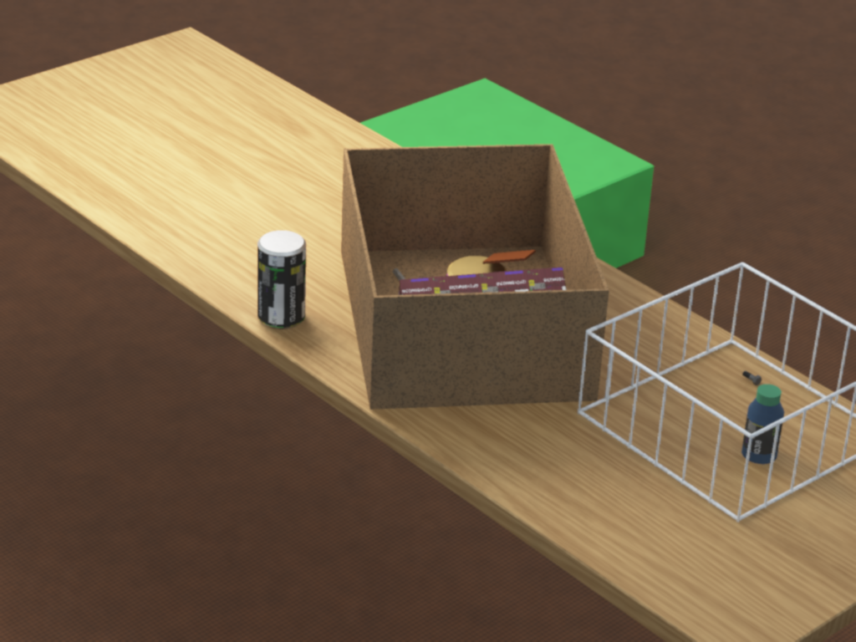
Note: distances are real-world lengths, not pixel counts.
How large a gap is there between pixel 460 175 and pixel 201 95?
64.3 centimetres

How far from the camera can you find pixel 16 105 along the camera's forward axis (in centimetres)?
337.4

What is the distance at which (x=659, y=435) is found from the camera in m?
2.586

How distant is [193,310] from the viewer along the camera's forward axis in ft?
14.391

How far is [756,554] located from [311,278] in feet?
2.668

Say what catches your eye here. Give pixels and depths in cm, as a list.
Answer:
- bottle (761, 418): 259.0 cm

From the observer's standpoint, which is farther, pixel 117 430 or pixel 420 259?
pixel 117 430

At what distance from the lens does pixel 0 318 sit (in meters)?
4.326

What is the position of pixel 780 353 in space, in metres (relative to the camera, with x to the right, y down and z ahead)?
(0.736, 0.067, 4.345)

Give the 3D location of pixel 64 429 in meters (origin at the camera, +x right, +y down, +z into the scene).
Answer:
(-0.699, 0.208, 4.006)

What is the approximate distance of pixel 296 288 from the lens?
9.225 feet

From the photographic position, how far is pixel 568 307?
8.673 ft

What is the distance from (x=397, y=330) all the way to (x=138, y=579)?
119.4 centimetres

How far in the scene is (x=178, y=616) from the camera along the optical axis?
3.558 m

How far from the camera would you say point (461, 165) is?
9.734ft

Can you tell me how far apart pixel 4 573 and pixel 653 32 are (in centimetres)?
275.2

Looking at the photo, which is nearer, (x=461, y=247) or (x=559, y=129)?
(x=461, y=247)

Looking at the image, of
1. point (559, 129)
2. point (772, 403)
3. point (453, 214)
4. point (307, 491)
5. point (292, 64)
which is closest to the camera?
point (772, 403)
